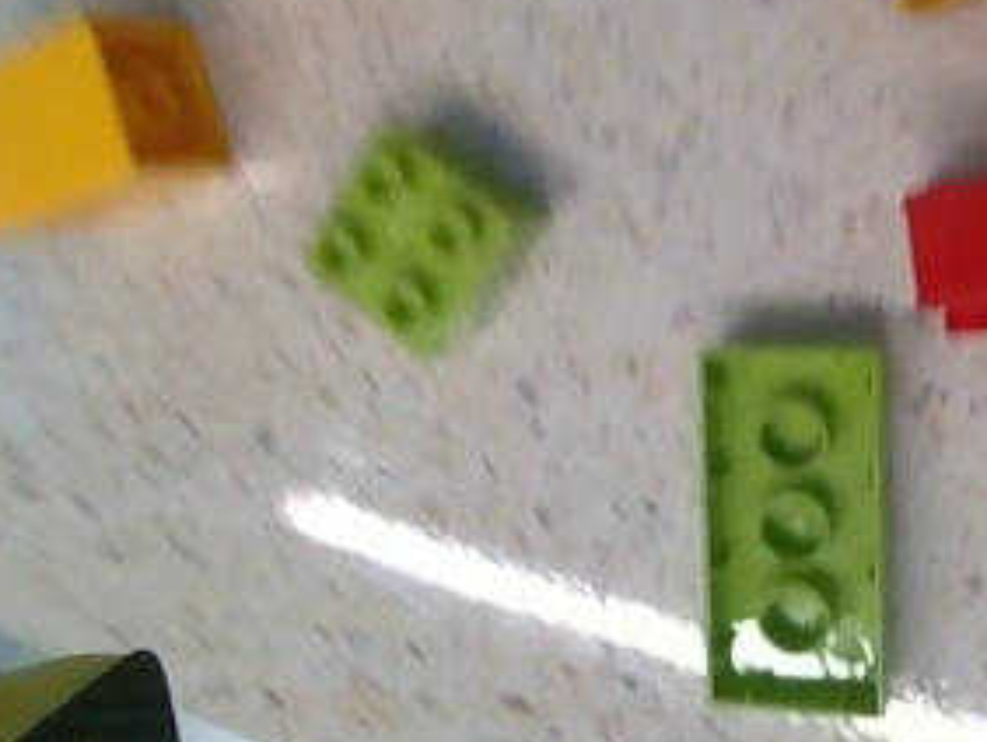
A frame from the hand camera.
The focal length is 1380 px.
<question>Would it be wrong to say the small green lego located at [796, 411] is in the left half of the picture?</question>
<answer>Yes.</answer>
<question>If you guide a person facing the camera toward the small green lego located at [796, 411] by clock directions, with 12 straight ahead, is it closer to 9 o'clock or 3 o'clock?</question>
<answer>9 o'clock.</answer>
